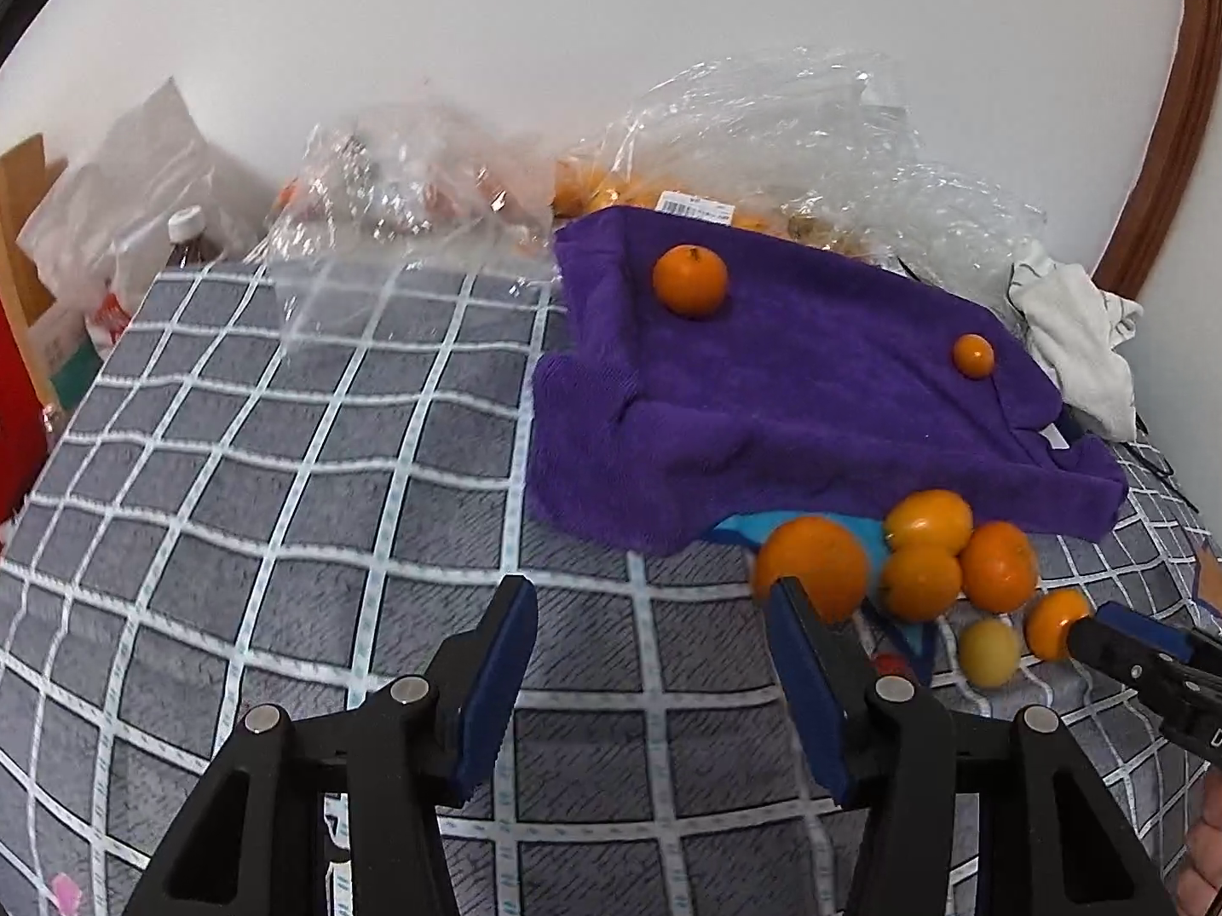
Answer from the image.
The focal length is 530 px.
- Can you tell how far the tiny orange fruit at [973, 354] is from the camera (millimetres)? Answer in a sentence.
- The distance between the lens and the tiny orange fruit at [973, 354] is 325 mm.
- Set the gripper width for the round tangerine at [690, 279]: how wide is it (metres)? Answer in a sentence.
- The width across the round tangerine at [690, 279] works out to 0.042 m.
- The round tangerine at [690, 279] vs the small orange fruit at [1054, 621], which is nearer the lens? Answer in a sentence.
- Between the round tangerine at [690, 279] and the small orange fruit at [1054, 621], the lens is nearest to the small orange fruit.
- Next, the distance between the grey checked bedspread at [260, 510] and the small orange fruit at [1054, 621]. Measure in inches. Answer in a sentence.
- The Euclidean distance from the grey checked bedspread at [260, 510] to the small orange fruit at [1054, 621] measures 12.6 in.
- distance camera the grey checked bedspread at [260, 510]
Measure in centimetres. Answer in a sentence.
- The z-distance from the camera to the grey checked bedspread at [260, 510] is 14.8 cm.
